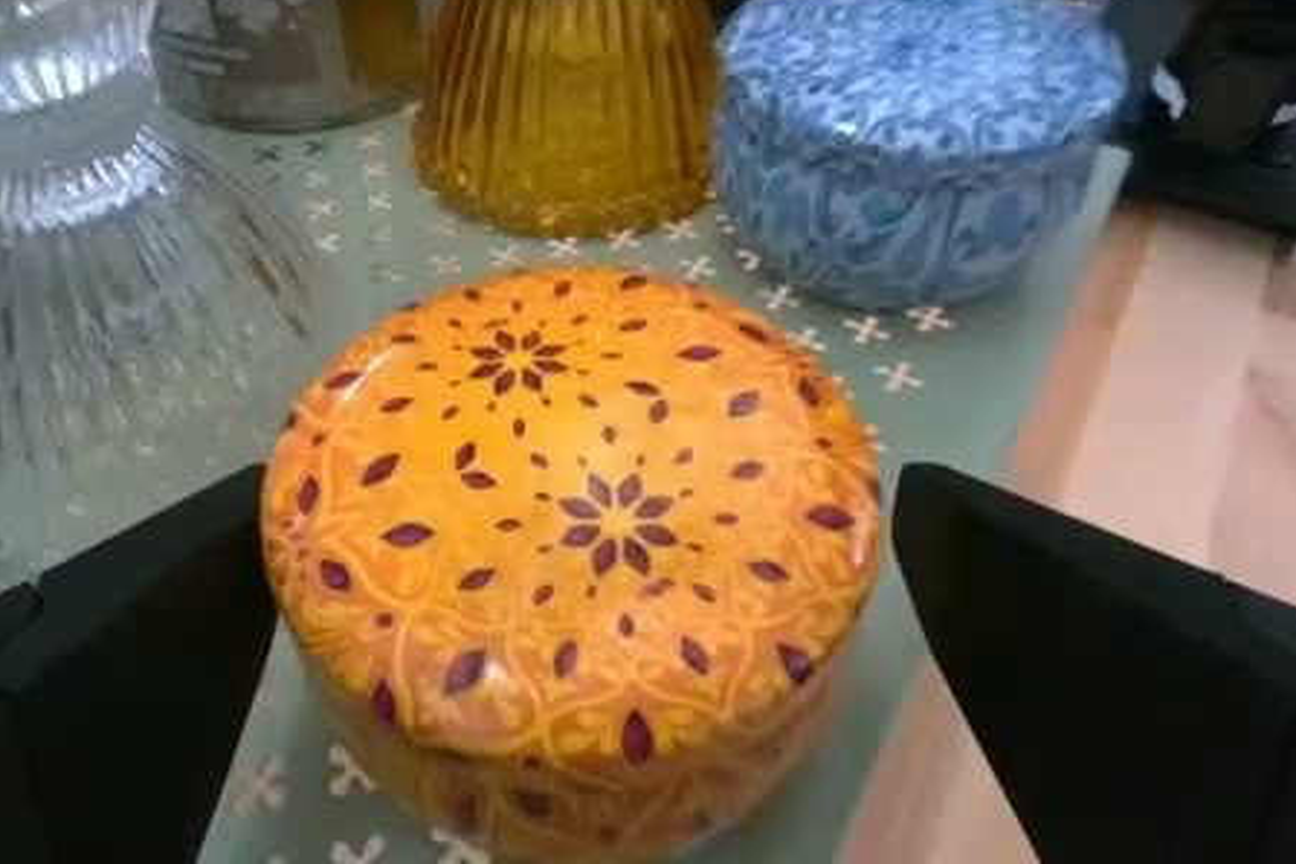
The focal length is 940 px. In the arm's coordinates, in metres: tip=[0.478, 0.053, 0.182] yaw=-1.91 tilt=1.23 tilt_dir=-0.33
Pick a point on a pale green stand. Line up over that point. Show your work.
Pale green stand: at (966, 372)
Going straight down, the gripper lands at: (600, 515)
Gap right in the image ≈ 0.065 m
Gap up in the image ≈ 0.047 m
Image right, in the arm's axes = (cos(yaw), sin(yaw)) = (cos(-1.91), sin(-1.91)) = (-0.333, -0.943)
Image up, in the arm's axes = (-sin(yaw), cos(yaw)) = (0.943, -0.333)
Move = gap right · image right + gap up · image up = 0.065 · (-0.333, -0.943) + 0.047 · (0.943, -0.333) = (0.023, -0.077) m
Target = tip + move = (0.478, 0.053) + (0.023, -0.077) = (0.501, -0.024) m
Length of the move = √(0.023² + (-0.077)²) = 0.080 m
Lined up already (within 0.02 m)? 0.080 ≥ 0.02, so no
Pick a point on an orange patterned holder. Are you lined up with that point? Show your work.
Orange patterned holder: at (569, 532)
Going straight down, the gripper lands at: (600, 515)
Gap right in the image ≈ -0.004 m
Gap up in the image ≈ -0.017 m
Image right, in the arm's axes = (cos(yaw), sin(yaw)) = (cos(-1.91), sin(-1.91)) = (-0.333, -0.943)
Image up, in the arm's axes = (-sin(yaw), cos(yaw)) = (0.943, -0.333)
Move = gap right · image right + gap up · image up = -0.004 · (-0.333, -0.943) + (-0.017) · (0.943, -0.333) = (-0.015, 0.009) m
Target = tip + move = (0.478, 0.053) + (-0.015, 0.009) = (0.463, 0.062) m
Length of the move = √((-0.015)² + 0.009²) = 0.017 m
Lined up (within 0.02 m)? 0.017 < 0.02, so yes
